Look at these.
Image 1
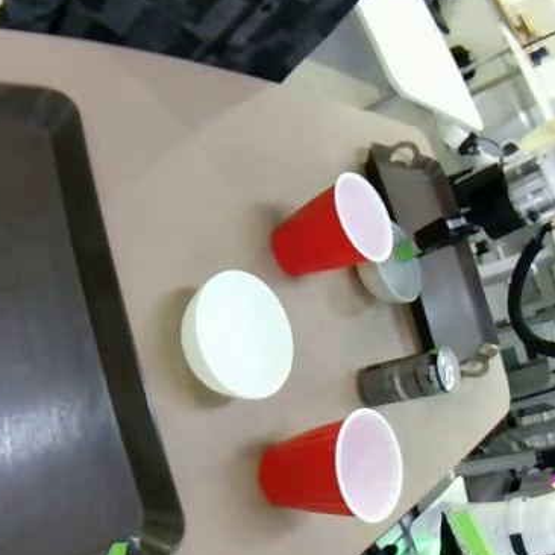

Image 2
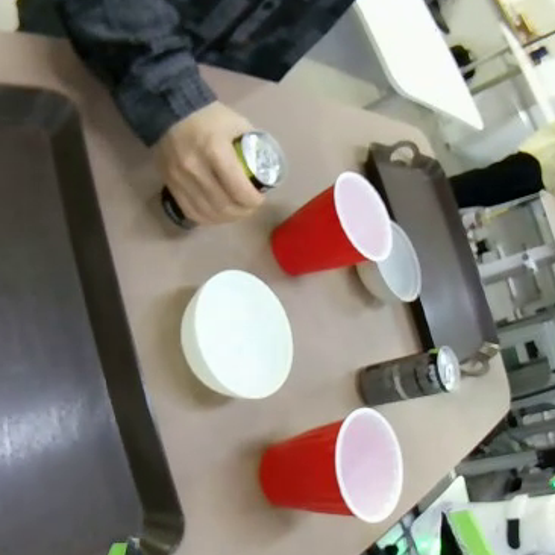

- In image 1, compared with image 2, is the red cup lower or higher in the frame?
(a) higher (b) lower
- (b) lower
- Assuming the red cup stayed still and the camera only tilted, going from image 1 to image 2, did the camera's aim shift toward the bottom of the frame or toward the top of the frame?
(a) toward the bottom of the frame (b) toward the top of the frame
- (a) toward the bottom of the frame
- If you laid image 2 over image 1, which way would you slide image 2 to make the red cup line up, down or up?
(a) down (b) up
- (a) down
